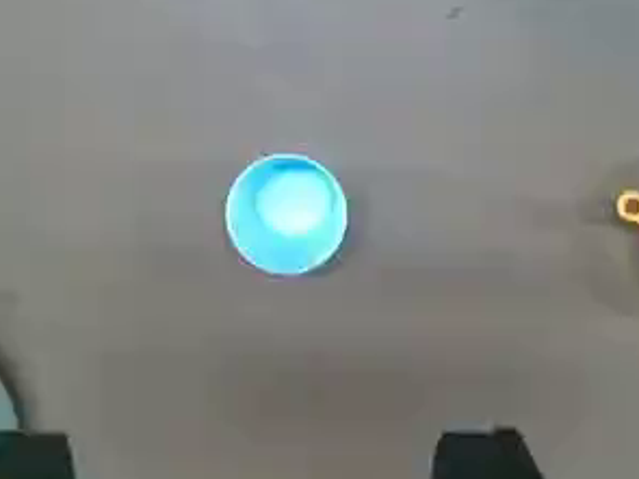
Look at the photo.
Q: How far is the surface at (486, 100) from where the picture was taken?
A: 35.1 centimetres
B: 100.2 centimetres
C: 59.3 centimetres
A: C
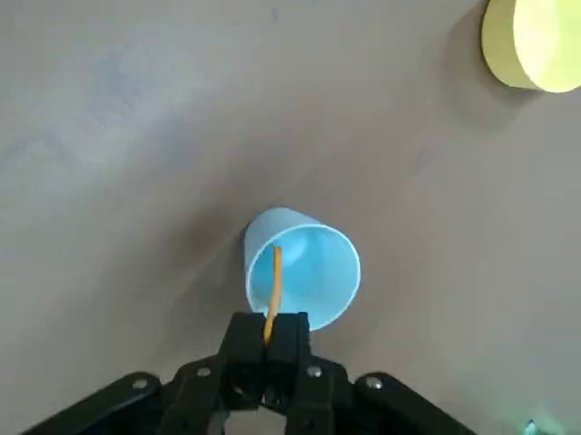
Q: How far is the surface at (360, 144) from where the picture was taken?
A: 30.5 centimetres
B: 17.7 centimetres
A: A
